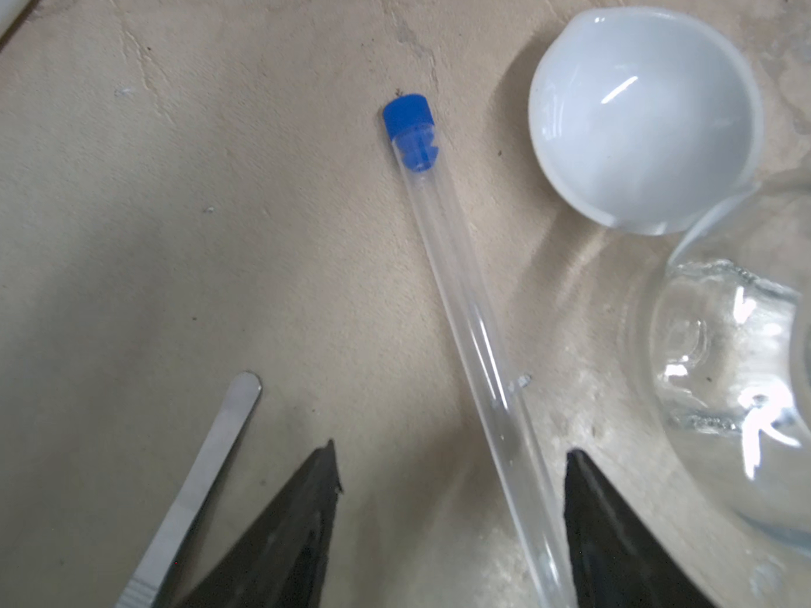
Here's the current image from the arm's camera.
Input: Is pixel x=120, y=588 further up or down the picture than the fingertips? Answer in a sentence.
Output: Pixel x=120, y=588 is further down in the picture.
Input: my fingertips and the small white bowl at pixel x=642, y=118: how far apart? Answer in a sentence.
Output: The distance from the fingertips to the small white bowl at pixel x=642, y=118 is 4.5 inches.
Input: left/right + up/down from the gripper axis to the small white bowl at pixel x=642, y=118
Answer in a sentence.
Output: The in-plane displacement from the gripper axis to the small white bowl at pixel x=642, y=118 amounts to 2.5 inches to the right and 2.6 inches up.
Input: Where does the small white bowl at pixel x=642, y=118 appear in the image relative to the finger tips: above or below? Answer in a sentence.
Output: The small white bowl at pixel x=642, y=118 appears above the finger tips in the image.
